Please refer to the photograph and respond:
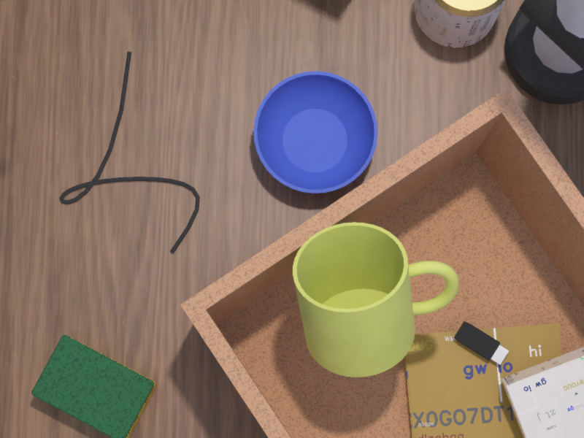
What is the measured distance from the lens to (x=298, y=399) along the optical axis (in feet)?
4.230

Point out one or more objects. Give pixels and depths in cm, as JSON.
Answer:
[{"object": "mug", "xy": [358, 281], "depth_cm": 119.1}]

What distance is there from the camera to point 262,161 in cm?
127.8

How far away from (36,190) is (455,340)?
1.271ft

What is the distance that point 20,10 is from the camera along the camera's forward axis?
52.76 inches

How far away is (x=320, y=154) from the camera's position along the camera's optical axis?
1.318 m

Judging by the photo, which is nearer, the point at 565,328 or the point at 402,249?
the point at 402,249

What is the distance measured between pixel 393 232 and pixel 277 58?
186mm

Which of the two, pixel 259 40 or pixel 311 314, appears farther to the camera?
pixel 259 40

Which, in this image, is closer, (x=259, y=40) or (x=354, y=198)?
(x=354, y=198)

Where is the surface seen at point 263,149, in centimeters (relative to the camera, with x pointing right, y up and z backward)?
(-2.4, 6.0, -129.7)

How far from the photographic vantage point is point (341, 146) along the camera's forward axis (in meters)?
1.319

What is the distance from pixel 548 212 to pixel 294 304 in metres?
0.237

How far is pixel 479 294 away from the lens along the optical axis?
1.302 metres

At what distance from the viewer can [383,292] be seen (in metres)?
1.192

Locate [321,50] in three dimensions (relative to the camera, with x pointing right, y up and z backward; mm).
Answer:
(26, 150, -1335)

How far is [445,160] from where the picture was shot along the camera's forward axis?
48.32 inches

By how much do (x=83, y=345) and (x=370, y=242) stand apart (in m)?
0.277
